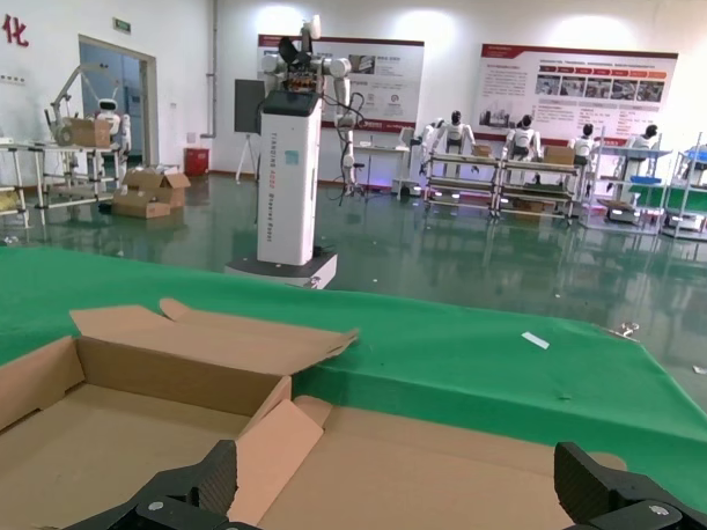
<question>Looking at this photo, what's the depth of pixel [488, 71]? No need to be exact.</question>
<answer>Its depth is about 237 inches.</answer>
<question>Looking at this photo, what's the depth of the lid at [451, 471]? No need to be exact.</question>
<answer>Its depth is about 16 inches.</answer>
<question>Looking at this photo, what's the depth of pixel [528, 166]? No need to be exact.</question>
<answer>Its depth is about 219 inches.</answer>
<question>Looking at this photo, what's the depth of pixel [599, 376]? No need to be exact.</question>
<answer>Its depth is about 22 inches.</answer>
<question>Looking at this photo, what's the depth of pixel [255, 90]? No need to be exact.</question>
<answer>Its depth is about 251 inches.</answer>
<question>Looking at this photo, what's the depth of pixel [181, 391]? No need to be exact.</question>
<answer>Its depth is about 19 inches.</answer>
